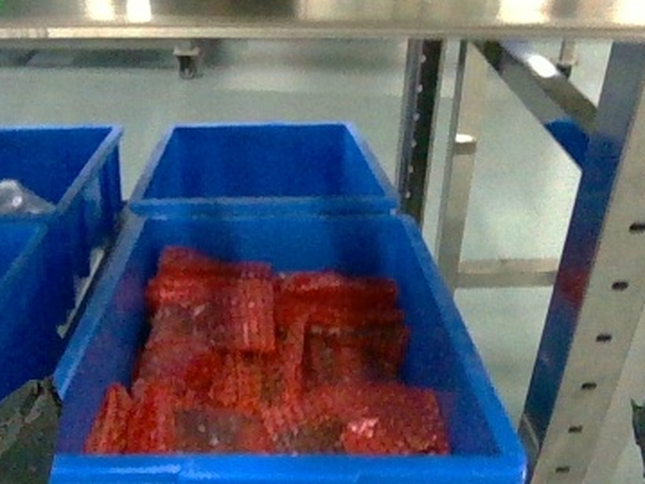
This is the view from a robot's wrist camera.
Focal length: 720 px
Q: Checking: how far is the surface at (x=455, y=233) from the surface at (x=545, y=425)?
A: ~23.0 in
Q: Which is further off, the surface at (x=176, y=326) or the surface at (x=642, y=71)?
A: the surface at (x=176, y=326)
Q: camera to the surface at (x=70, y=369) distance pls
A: ~22.3 in
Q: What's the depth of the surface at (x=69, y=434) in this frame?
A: ~21.2 in
